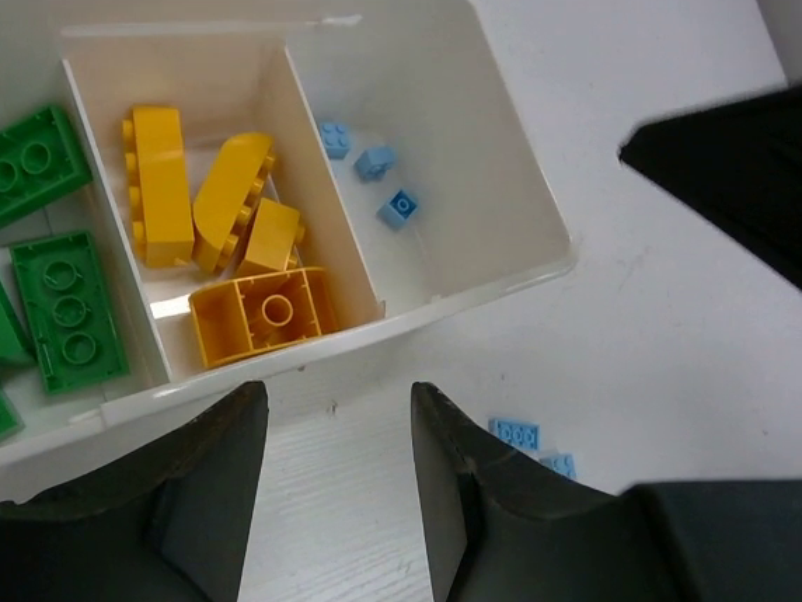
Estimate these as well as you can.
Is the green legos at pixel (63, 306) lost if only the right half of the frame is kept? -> yes
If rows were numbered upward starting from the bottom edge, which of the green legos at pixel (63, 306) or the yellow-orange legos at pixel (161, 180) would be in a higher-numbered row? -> the yellow-orange legos
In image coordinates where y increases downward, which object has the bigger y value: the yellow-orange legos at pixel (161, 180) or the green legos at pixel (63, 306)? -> the green legos
